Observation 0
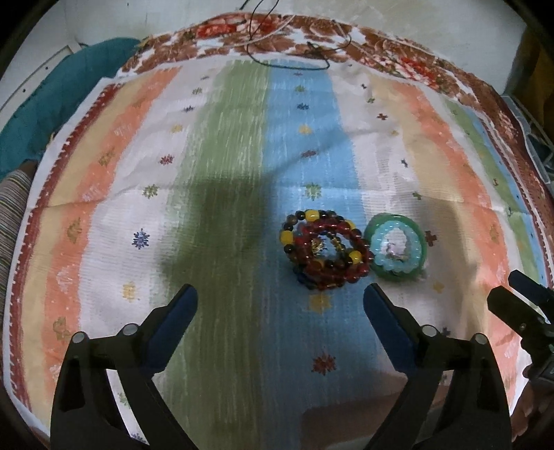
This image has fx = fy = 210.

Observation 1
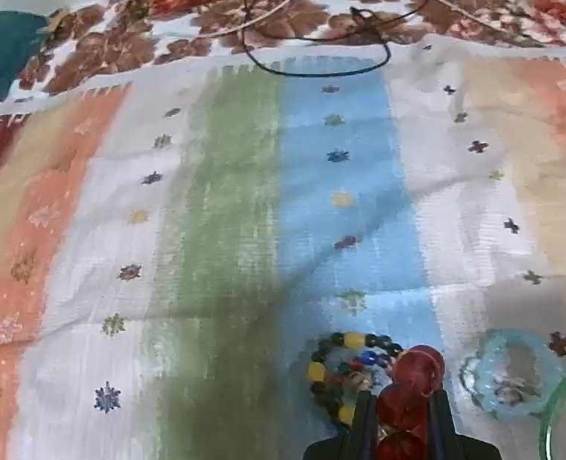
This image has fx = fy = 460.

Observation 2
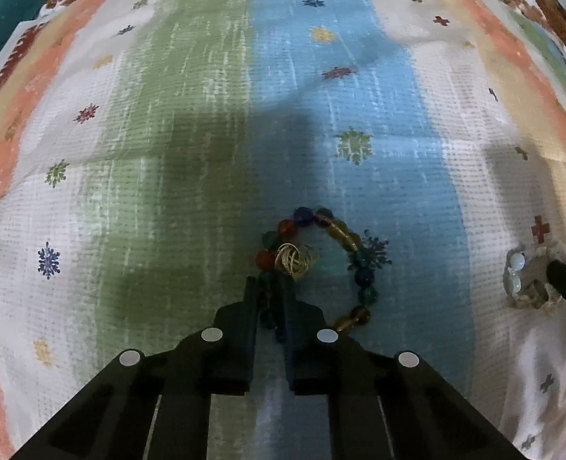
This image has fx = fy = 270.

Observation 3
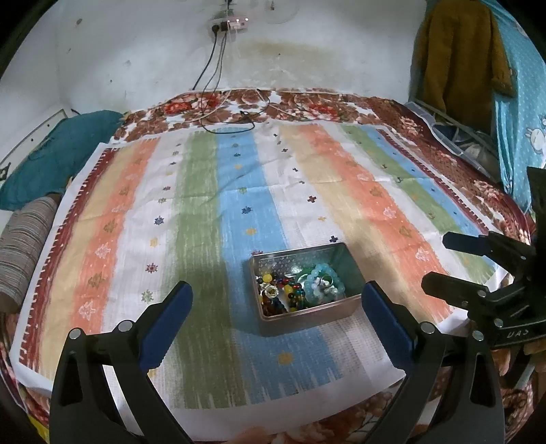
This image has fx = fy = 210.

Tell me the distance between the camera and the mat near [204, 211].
16.4 inches.
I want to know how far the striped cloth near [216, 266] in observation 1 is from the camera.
14.6 inches.
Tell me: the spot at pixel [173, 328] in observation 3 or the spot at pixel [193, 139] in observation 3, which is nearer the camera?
The spot at pixel [173, 328] in observation 3.
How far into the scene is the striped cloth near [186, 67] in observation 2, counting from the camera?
6.1 inches.
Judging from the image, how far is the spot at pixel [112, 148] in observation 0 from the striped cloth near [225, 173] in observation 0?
8.9 inches.
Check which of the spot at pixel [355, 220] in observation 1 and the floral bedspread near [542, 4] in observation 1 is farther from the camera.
The floral bedspread near [542, 4] in observation 1.
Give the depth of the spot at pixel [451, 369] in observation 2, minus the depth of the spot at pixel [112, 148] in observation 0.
-5.9 inches.
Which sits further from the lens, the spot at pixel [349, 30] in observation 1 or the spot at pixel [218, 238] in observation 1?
The spot at pixel [349, 30] in observation 1.
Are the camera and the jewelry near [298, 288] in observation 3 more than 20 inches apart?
No.
